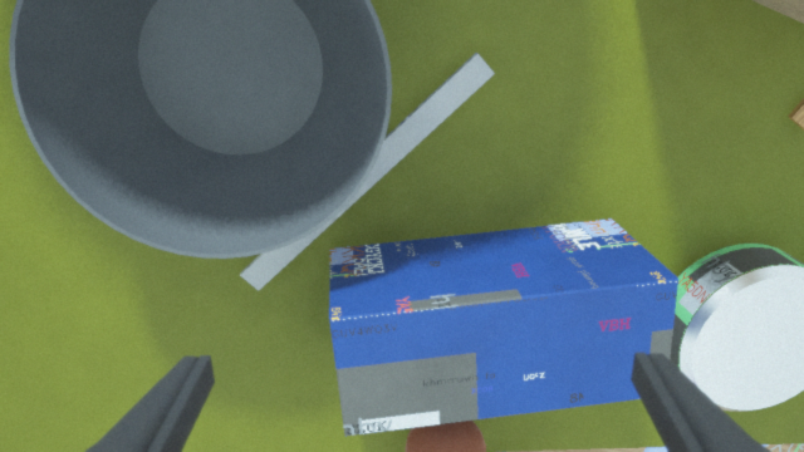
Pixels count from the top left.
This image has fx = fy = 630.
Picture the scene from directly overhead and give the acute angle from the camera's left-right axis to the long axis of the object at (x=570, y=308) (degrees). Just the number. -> 4
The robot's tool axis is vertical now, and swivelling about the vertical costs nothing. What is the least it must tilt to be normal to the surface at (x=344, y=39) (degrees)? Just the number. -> 59
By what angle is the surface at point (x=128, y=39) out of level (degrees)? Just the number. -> 52
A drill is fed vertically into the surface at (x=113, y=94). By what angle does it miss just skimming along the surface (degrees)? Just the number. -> 34
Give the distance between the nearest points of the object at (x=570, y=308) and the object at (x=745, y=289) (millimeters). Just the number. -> 26
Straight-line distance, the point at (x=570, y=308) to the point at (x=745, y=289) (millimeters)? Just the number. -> 105
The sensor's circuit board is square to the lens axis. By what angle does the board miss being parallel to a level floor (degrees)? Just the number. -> 23
